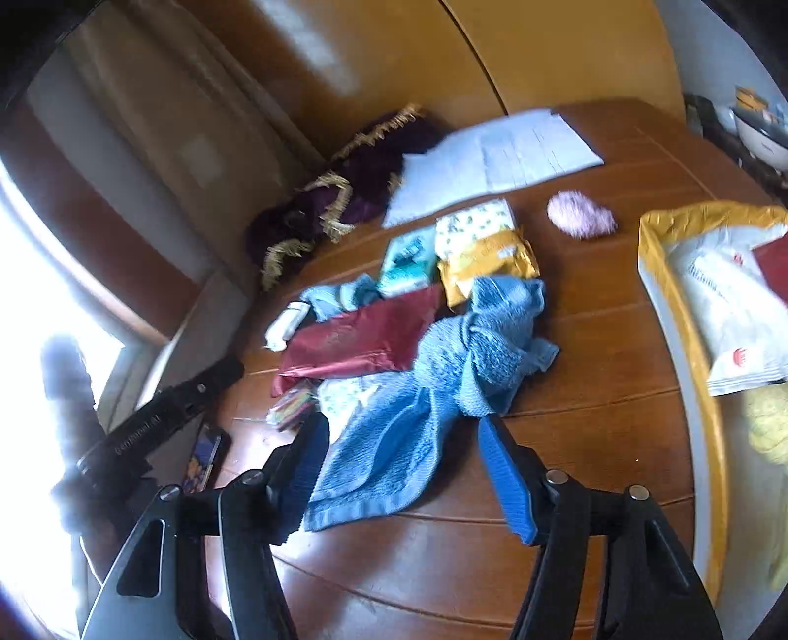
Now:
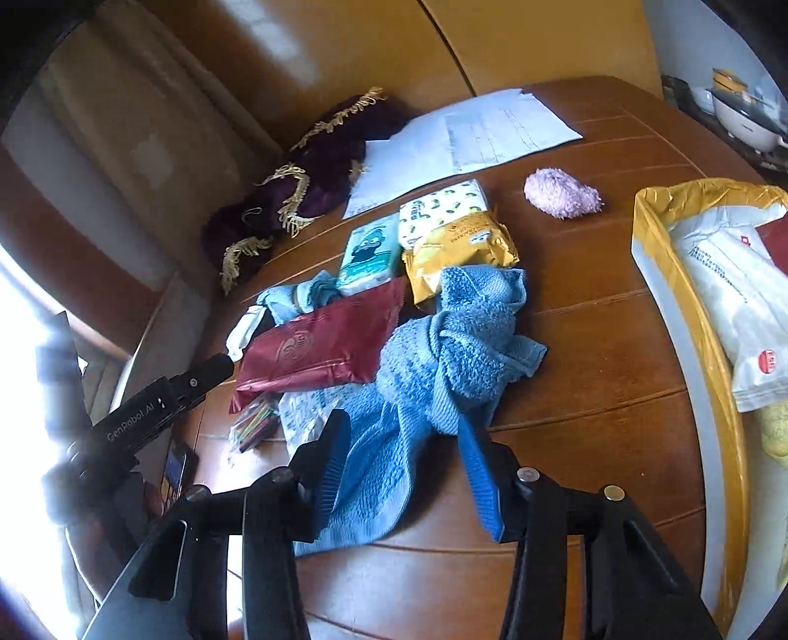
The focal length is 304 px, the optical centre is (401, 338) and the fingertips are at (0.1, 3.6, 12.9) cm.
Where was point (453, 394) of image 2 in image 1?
[479, 379]
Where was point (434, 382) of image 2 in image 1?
[464, 368]
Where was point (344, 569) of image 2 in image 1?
[370, 538]
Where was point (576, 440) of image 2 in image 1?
[581, 428]
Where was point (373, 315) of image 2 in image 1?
[412, 314]
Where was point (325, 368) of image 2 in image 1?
[367, 357]
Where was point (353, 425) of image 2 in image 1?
[390, 406]
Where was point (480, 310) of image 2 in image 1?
[504, 313]
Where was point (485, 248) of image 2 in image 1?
[511, 262]
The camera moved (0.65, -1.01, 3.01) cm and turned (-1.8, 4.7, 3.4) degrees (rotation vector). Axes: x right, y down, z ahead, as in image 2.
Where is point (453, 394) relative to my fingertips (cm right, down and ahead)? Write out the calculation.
Match in image 1: (479, 379)
Lens distortion: small
Without the rotation = (479, 379) rotated by (1.8, -4.7, -3.4) degrees = (455, 365)
Disparity in y = 365 − 394 = -29 px
Pixels from centre = 365 − 338 = 27 px
Depth = (focal length × move down − pixels from centre × move ahead) ÷ disparity = (304 × (-1.01) − 27 × 3.01) ÷ (-29) = (-307.04 − 81.27) ÷ (-29) = -388.31 ÷ (-29) = 13.4 cm
Right of the camera = (x − centre x) × depth ÷ focal length = (453 − 401) × 13.4 ÷ 304 = 2.3 cm
Down from the camera = (y − centre y) × depth ÷ focal length = (394 − 338) × 13.4 ÷ 304 = 2.5 cm
Offset = (right, down, depth) − fingertips = (2.3, 2.5, 13.4) − (0.1, 3.6, 12.9) = (2.2, -1.1, 0.5) cm
Between the fingers? maybe
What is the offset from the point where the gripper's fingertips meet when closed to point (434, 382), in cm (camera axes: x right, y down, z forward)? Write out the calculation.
Match in image 1: (464, 368)
Lens distortion: small
Without the rotation = (464, 368) rotated by (1.8, -4.7, -3.4) degrees = (440, 355)
Disparity in y = 355 − 382 = -27 px
Pixels from centre = 355 − 338 = 17 px
Depth = (focal length × move down − pixels from centre × move ahead) ÷ disparity = (304 × (-1.01) − 17 × 3.01) ÷ (-27) = (-307.04 − 51.17) ÷ (-27) = -358.21 ÷ (-27) = 13.3 cm
Right of the camera = (x − centre x) × depth ÷ focal length = (434 − 401) × 13.3 ÷ 304 = 1.4 cm
Down from the camera = (y − centre y) × depth ÷ focal length = (382 − 338) × 13.3 ÷ 304 = 1.9 cm
Offset = (right, down, depth) − fingertips = (1.4, 1.9, 13.3) − (0.1, 3.6, 12.9) = (1.3, -1.7, 0.4) cm
Between the fingers? maybe
